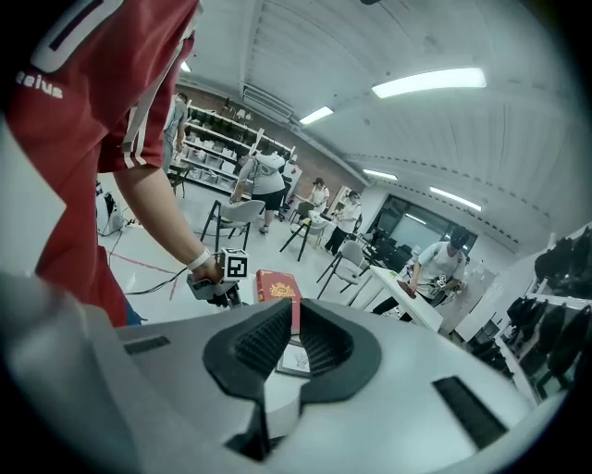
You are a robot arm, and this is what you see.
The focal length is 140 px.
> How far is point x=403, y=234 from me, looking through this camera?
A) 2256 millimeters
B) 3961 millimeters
B
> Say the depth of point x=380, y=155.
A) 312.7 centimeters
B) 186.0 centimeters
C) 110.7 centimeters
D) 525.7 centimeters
A
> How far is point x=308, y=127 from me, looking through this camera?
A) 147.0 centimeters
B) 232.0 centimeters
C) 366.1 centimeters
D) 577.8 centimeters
C
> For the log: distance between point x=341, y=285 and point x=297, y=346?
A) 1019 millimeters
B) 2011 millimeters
B
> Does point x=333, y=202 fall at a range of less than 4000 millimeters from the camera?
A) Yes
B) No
B
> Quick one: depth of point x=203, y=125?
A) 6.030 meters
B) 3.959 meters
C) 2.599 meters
C
